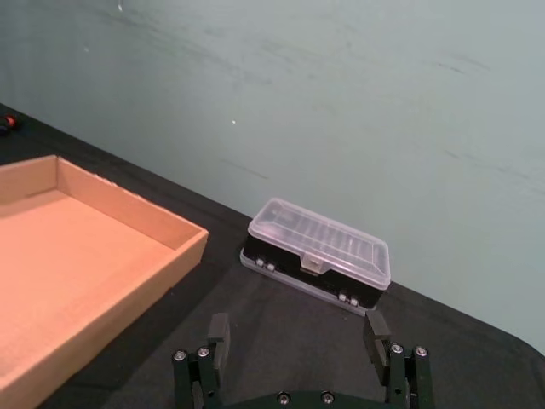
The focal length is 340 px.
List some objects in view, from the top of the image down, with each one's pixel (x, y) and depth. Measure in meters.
- brown cardboard box: [83, 256], 0.306 m
- clear plastic storage box: [332, 256], 0.348 m

